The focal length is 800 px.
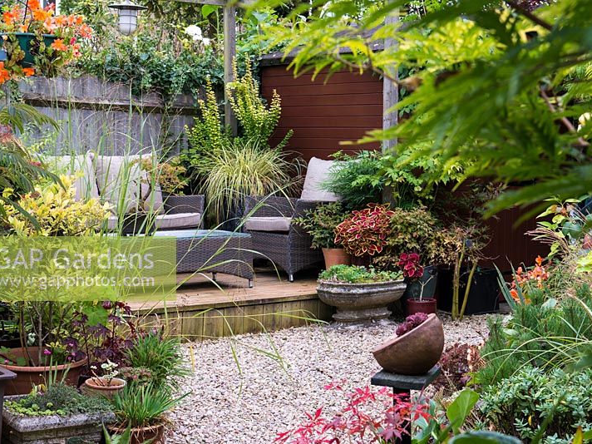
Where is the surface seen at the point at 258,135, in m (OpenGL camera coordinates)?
(-0.37, 0.83, -7.71)

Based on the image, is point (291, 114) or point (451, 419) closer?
point (451, 419)

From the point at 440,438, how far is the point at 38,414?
5.57 feet

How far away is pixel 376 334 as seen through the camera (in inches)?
229

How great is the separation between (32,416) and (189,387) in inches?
60.6

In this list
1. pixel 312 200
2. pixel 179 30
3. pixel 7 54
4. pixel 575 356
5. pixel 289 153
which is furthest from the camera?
pixel 179 30

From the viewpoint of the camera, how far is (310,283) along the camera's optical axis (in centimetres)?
674

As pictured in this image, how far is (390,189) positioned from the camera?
6.67 metres

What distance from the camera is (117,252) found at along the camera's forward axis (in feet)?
12.2

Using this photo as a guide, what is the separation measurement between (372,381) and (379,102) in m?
4.87

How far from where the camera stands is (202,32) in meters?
11.8

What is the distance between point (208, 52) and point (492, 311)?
13.3 ft

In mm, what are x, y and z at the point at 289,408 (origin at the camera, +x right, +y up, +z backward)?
(-33, -980, -4177)

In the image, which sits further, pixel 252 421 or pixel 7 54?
pixel 7 54

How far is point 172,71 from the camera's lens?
7910 millimetres

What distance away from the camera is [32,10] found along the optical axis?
5.16 meters

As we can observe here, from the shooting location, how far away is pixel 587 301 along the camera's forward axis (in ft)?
10.8

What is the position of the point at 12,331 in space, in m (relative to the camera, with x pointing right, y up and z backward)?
(-1.37, -0.53, -3.87)

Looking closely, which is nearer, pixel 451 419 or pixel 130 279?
pixel 451 419

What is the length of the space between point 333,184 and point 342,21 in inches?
236

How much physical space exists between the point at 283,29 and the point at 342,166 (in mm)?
6022

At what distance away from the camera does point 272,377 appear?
4.73m

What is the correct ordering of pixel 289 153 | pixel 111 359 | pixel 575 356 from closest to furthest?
pixel 575 356, pixel 111 359, pixel 289 153
